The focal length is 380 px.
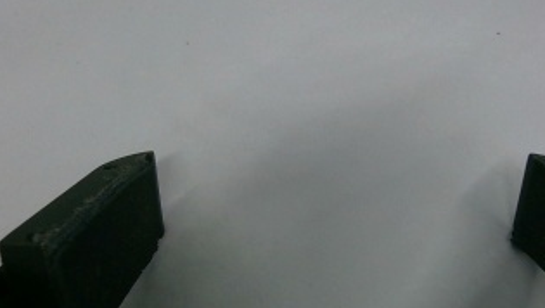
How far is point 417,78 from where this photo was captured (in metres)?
0.12

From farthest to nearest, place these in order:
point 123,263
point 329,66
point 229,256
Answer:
1. point 329,66
2. point 229,256
3. point 123,263

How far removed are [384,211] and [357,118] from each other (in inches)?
1.19

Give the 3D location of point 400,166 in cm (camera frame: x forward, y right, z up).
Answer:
(10.8, 3.8, -0.4)

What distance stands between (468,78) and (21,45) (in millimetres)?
152

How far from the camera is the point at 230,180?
4.34 inches

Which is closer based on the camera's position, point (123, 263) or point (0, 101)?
point (123, 263)

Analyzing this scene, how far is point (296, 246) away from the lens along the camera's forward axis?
0.10m

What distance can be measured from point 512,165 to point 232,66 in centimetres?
9.3

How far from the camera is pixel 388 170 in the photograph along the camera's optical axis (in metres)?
0.11

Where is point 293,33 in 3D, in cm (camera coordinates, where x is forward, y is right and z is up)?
(13.0, 0.7, 4.2)

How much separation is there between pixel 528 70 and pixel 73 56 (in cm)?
15.4

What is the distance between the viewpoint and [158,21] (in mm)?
136

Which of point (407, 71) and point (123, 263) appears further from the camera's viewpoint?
point (407, 71)

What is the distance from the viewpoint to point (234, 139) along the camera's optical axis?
0.12 metres

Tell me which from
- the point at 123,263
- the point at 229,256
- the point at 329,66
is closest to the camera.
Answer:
the point at 123,263

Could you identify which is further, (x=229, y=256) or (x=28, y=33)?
(x=28, y=33)

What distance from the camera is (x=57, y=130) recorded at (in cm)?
12.0

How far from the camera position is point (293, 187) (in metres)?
0.11

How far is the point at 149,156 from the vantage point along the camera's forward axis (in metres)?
0.09

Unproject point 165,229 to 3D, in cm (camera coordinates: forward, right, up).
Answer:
(10.7, -2.9, -2.1)

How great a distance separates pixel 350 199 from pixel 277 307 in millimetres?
34

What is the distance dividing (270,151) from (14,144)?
77 mm
